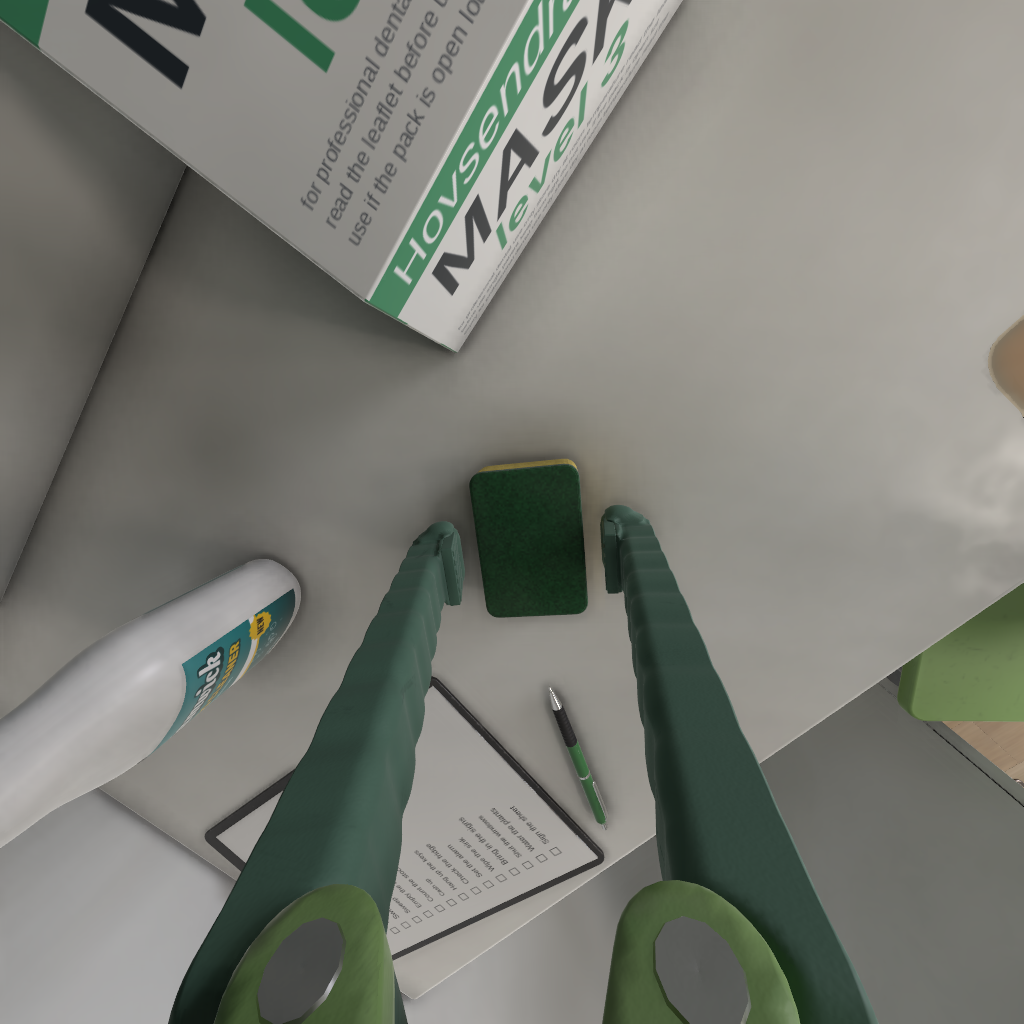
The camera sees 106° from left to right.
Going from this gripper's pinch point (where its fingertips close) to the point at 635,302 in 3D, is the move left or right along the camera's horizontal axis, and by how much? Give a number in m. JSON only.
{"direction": "right", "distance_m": 0.060}

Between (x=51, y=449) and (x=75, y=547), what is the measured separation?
8.3 centimetres

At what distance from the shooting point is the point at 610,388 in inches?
9.24

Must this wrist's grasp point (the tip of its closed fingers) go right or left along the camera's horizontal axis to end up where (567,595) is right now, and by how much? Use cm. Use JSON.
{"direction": "right", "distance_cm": 2.3}

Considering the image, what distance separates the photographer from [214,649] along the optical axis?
216 millimetres

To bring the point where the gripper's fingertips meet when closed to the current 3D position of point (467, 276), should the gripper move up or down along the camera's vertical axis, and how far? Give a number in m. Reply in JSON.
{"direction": "up", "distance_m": 0.130}

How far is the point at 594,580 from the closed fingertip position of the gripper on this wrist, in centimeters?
6.4

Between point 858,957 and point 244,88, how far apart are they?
1.059 m

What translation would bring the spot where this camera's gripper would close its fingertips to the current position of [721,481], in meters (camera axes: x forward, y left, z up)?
(0.009, -0.120, 0.041)

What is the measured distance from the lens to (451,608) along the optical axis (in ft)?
0.938

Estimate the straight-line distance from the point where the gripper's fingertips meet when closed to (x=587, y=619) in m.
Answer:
0.083

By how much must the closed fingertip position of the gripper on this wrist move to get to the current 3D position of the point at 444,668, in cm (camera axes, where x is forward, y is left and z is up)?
(6.8, 6.4, -10.0)

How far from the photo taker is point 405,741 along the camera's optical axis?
9.7 cm

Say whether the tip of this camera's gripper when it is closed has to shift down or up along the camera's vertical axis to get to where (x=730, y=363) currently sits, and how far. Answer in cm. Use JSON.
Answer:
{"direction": "up", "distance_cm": 10.8}

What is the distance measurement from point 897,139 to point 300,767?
351 mm

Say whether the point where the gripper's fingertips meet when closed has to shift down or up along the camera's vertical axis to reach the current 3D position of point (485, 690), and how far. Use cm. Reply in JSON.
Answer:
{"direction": "down", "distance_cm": 11.8}

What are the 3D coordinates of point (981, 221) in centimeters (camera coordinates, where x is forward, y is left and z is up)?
(19.5, -23.8, 14.8)

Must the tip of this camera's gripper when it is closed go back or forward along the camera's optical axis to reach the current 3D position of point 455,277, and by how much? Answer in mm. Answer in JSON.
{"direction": "back", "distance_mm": 65}

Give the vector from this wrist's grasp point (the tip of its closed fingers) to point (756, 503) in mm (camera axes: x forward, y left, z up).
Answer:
(10, -143, 27)

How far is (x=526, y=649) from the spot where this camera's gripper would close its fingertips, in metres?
0.098
